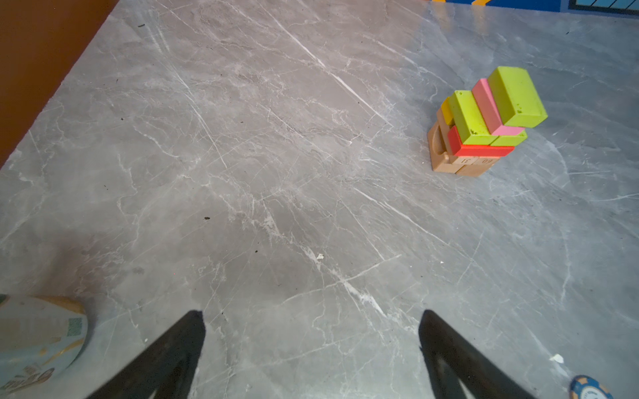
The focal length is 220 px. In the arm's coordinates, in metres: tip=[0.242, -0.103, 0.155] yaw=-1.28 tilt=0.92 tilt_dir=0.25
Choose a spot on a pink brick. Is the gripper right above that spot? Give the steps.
Pink brick: at (482, 93)
Spot straight below the gripper: (300, 318)
Gap right in the image ≈ 0.188 m
Gap up in the image ≈ 0.198 m
Image right, in the arm's axes = (cos(yaw), sin(yaw)) = (cos(-1.28), sin(-1.28)) = (0.287, -0.958)
Image up, in the arm's axes = (-sin(yaw), cos(yaw)) = (0.958, 0.287)
Move = gap right * image right + gap up * image up = 0.188 * (0.287, -0.958) + 0.198 * (0.958, 0.287) = (0.244, -0.123) m
Target = tip + move = (0.242, -0.103) + (0.244, -0.123) = (0.486, -0.226) m
Distance to move = sqrt(0.244^2 + (-0.123)^2) = 0.273 m
Lined up (within 0.02 m)? 0.273 >= 0.02, so no
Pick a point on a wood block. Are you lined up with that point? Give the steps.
Wood block: at (440, 161)
Spot straight below the gripper: (300, 318)
Gap right in the image ≈ 0.173 m
Gap up in the image ≈ 0.163 m
Image right, in the arm's axes = (cos(yaw), sin(yaw)) = (cos(-1.28), sin(-1.28)) = (0.287, -0.958)
Image up, in the arm's axes = (-sin(yaw), cos(yaw)) = (0.958, 0.287)
Move = gap right * image right + gap up * image up = 0.173 * (0.287, -0.958) + 0.163 * (0.958, 0.287) = (0.206, -0.119) m
Target = tip + move = (0.242, -0.103) + (0.206, -0.119) = (0.448, -0.222) m
Distance to move = sqrt(0.206^2 + (-0.119)^2) = 0.238 m
Lined up (within 0.02 m)? 0.238 >= 0.02, so no
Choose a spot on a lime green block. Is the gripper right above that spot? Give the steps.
Lime green block: at (516, 96)
Spot straight below the gripper: (300, 318)
Gap right in the image ≈ 0.197 m
Gap up in the image ≈ 0.174 m
Image right, in the arm's axes = (cos(yaw), sin(yaw)) = (cos(-1.28), sin(-1.28)) = (0.287, -0.958)
Image up, in the arm's axes = (-sin(yaw), cos(yaw)) = (0.958, 0.287)
Move = gap right * image right + gap up * image up = 0.197 * (0.287, -0.958) + 0.174 * (0.958, 0.287) = (0.223, -0.139) m
Target = tip + move = (0.242, -0.103) + (0.223, -0.139) = (0.465, -0.242) m
Distance to move = sqrt(0.223^2 + (-0.139)^2) = 0.263 m
Lined up (within 0.02 m)? 0.263 >= 0.02, so no
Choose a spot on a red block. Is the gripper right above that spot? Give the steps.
Red block: at (460, 150)
Spot straight below the gripper: (300, 318)
Gap right in the image ≈ 0.171 m
Gap up in the image ≈ 0.152 m
Image right, in the arm's axes = (cos(yaw), sin(yaw)) = (cos(-1.28), sin(-1.28)) = (0.287, -0.958)
Image up, in the arm's axes = (-sin(yaw), cos(yaw)) = (0.958, 0.287)
Move = gap right * image right + gap up * image up = 0.171 * (0.287, -0.958) + 0.152 * (0.958, 0.287) = (0.195, -0.120) m
Target = tip + move = (0.242, -0.103) + (0.195, -0.120) = (0.437, -0.223) m
Distance to move = sqrt(0.195^2 + (-0.120)^2) = 0.229 m
Lined up (within 0.02 m)? 0.229 >= 0.02, so no
